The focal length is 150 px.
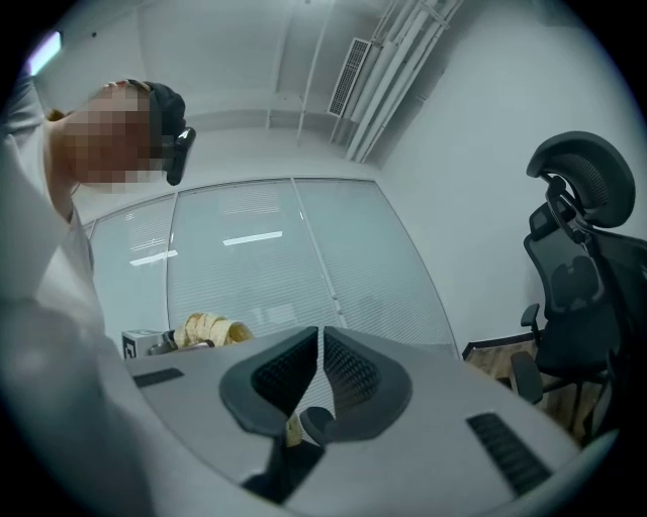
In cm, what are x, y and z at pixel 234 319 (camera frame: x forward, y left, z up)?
(80.2, 54.0, -38.1)

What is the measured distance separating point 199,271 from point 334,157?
1988 mm

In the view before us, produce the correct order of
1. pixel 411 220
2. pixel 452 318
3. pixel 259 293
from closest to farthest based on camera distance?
pixel 259 293 → pixel 452 318 → pixel 411 220

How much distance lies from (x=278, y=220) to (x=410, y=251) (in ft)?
4.346

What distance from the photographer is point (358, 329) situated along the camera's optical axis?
38.33 inches

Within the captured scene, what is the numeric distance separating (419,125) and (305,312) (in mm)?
2316

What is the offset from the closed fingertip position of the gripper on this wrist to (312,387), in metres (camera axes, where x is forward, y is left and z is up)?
(0.603, 0.057, -0.691)

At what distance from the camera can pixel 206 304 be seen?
2.585 feet

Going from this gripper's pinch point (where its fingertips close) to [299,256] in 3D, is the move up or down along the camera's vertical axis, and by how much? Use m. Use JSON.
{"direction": "up", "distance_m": 0.048}

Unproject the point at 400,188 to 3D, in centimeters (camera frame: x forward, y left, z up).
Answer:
(172.7, -97.2, 86.3)

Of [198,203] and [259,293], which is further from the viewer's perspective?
[198,203]

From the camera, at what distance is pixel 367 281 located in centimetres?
116.8

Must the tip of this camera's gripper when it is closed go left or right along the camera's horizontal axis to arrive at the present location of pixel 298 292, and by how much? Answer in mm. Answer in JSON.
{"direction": "left", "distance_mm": 161}

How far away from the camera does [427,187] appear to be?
1405 mm

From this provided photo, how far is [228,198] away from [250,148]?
2.793 feet

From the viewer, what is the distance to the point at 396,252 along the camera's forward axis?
1.398m

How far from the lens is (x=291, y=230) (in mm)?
1181

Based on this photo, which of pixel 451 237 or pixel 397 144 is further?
pixel 397 144

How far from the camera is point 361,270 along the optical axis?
1.198m

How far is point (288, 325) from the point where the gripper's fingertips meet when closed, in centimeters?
87.8

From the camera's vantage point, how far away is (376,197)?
170.1 cm

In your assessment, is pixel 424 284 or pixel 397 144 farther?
pixel 397 144

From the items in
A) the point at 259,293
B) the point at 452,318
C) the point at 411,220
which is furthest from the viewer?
the point at 411,220

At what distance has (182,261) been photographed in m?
0.839

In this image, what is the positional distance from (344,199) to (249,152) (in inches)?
48.40

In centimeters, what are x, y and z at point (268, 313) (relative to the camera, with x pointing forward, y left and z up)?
(87.8, 34.2, -35.3)

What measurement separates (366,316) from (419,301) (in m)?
0.587
